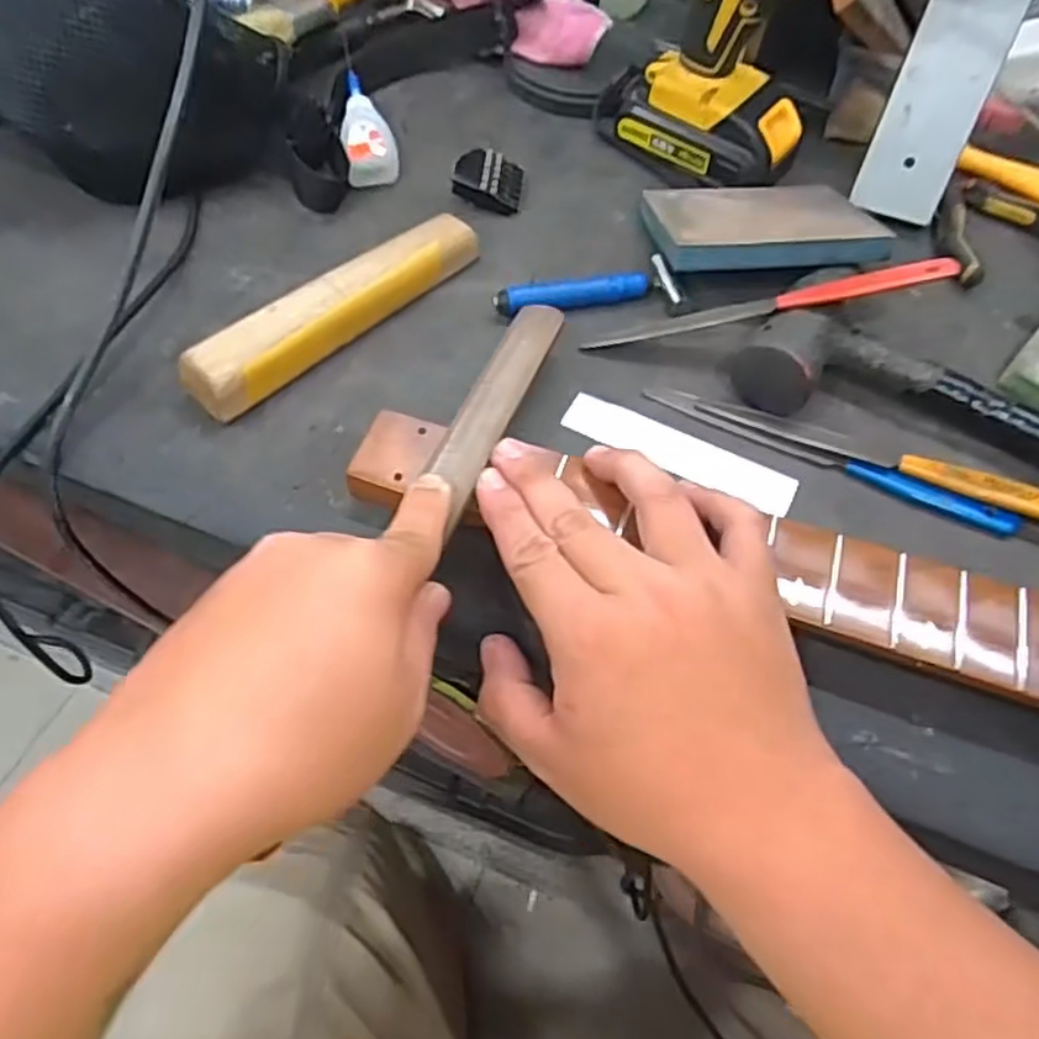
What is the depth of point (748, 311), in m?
0.413
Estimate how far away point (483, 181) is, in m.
0.493
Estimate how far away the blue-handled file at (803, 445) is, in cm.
40.8
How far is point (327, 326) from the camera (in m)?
0.419
